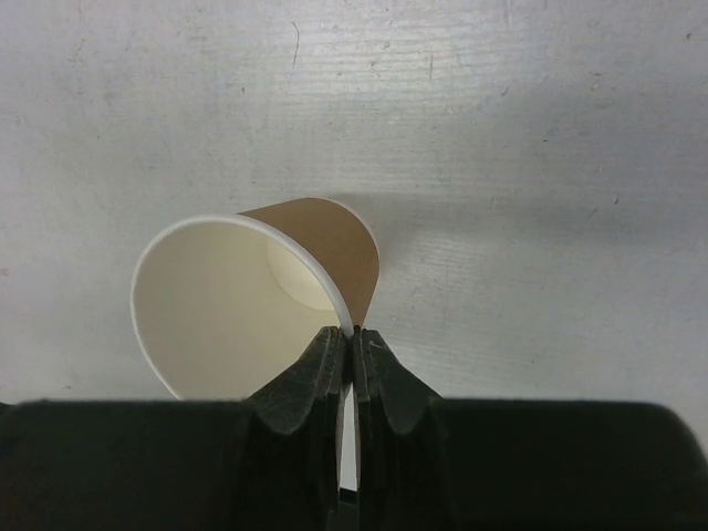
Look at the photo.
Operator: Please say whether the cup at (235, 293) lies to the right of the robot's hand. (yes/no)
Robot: No.
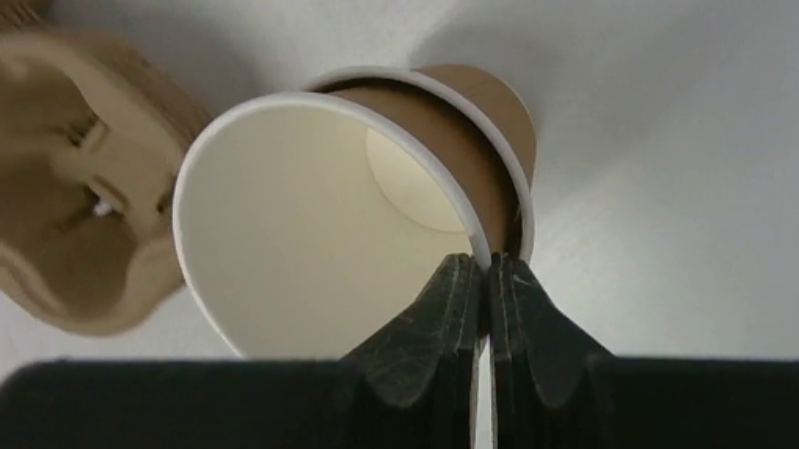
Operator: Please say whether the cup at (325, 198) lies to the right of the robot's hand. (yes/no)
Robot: No.
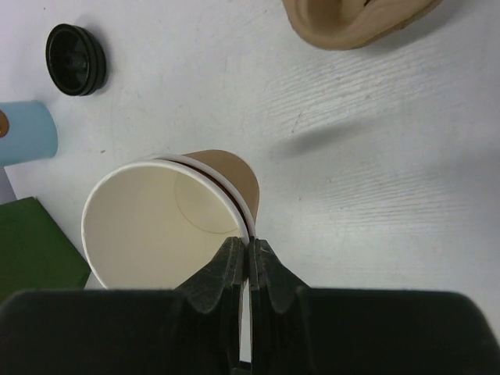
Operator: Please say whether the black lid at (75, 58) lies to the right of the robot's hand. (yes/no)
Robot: No.
